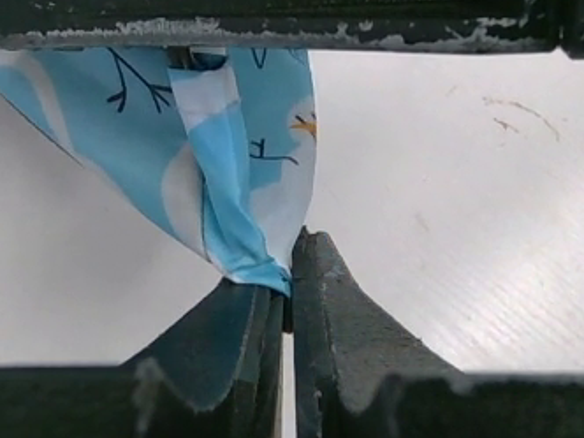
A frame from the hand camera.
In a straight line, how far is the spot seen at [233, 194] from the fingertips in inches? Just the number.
1.2
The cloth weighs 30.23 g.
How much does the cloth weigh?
30.23 g
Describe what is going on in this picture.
A dark gripper with worn edges holds a piece of light blue and white printed cloth between its jaw tips. The cloth has dark line drawings and a small orange detail on it. Behind it is a pale surface with a few brownish scuff marks.
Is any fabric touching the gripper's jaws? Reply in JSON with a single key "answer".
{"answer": "yes"}
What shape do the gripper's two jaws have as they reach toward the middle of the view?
Tapered, narrowing toward the tips
